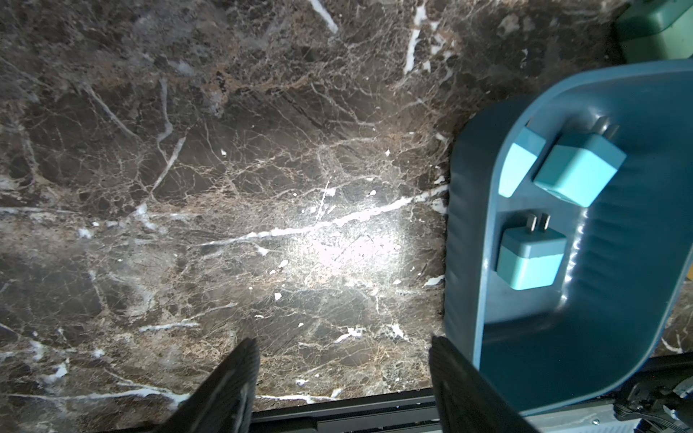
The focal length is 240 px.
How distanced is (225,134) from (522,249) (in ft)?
0.794

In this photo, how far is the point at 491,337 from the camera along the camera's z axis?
0.827ft

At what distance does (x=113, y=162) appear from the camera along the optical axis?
163 millimetres

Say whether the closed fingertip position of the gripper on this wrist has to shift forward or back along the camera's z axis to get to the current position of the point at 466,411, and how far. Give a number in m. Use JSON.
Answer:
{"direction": "back", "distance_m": 0.026}

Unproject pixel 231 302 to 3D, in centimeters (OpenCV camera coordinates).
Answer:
(-9.4, 7.3, 20.8)

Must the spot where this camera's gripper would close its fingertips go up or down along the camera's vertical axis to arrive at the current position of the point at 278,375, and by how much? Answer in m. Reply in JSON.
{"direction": "down", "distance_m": 0.101}

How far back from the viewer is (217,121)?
16.4 cm

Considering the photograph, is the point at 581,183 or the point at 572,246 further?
the point at 572,246

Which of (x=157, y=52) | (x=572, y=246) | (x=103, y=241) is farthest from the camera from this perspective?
(x=572, y=246)

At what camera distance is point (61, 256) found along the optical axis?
17.7 cm

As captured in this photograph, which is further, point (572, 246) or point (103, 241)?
point (572, 246)

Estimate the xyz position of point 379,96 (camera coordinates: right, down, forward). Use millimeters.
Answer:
(27, -77, 174)

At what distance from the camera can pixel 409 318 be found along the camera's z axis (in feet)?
0.790

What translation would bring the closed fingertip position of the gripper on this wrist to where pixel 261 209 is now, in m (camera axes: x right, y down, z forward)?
(-0.062, -0.052, 0.091)

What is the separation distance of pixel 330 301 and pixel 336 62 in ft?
0.593

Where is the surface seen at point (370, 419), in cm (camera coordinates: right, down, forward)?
(3.3, 22.2, 27.7)

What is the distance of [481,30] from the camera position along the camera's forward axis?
169 mm

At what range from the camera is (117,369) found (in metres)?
0.212

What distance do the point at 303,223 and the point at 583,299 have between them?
28.3cm

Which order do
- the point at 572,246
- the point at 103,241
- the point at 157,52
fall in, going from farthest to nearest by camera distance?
the point at 572,246, the point at 103,241, the point at 157,52

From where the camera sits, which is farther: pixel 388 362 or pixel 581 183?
pixel 388 362

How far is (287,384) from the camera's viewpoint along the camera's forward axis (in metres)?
0.245

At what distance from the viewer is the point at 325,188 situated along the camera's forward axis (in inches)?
7.43

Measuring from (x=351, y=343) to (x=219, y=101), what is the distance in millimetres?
226

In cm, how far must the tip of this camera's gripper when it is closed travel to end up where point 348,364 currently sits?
18.1

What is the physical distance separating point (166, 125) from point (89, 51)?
52 mm
